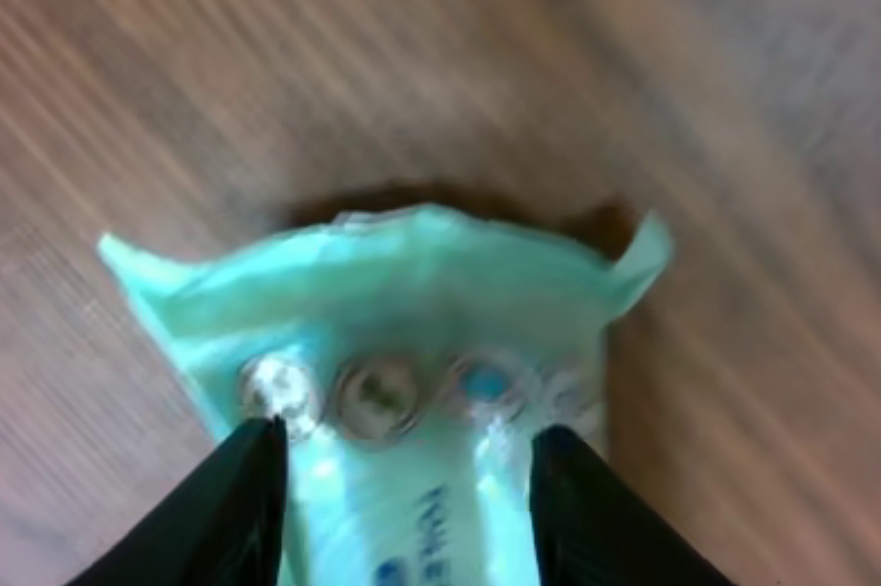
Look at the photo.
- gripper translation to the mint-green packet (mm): left: 2, then up: 7, then forward: 19
